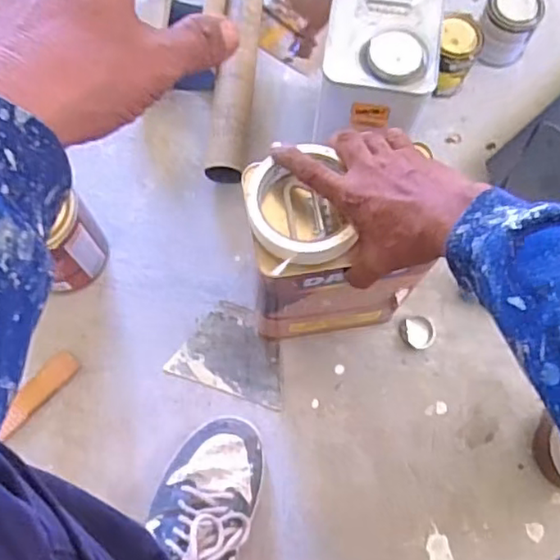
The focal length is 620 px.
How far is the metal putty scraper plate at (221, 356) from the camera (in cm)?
74.8
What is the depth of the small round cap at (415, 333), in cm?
74.8
